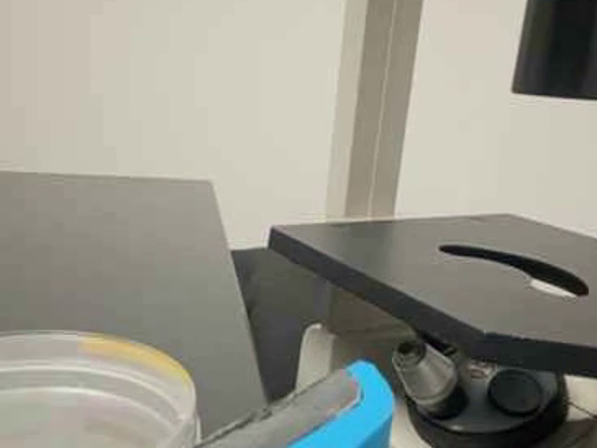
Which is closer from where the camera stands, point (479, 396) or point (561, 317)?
point (561, 317)

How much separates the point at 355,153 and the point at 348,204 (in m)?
0.031

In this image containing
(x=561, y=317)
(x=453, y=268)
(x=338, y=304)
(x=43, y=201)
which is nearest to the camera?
(x=561, y=317)

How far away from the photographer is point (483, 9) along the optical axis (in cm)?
103.6

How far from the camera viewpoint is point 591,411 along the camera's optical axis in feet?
1.103

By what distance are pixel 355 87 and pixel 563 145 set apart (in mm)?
608

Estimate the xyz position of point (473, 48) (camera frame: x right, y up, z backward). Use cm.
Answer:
(24.6, 24.6, -104.6)

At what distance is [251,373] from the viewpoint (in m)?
0.255

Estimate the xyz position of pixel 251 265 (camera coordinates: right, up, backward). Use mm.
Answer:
(-63, -55, -954)

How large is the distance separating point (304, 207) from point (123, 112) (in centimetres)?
29.3

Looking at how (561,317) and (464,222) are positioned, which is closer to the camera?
(561,317)

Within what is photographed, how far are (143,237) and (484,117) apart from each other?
0.747 meters

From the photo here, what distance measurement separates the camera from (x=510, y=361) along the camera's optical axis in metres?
0.248

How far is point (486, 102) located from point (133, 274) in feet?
2.649

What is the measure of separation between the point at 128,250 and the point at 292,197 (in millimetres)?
683

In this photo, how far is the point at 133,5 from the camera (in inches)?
39.21

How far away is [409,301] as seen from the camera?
0.282 metres

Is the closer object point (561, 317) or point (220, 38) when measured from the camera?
point (561, 317)

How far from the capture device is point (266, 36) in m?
1.023

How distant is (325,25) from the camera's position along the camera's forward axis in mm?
1028

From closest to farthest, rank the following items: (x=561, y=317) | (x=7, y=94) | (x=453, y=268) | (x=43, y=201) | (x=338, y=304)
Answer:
(x=561, y=317)
(x=453, y=268)
(x=338, y=304)
(x=43, y=201)
(x=7, y=94)

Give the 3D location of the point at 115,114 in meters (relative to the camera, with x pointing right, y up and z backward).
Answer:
(-0.258, 0.154, -1.026)

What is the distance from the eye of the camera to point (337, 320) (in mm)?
400
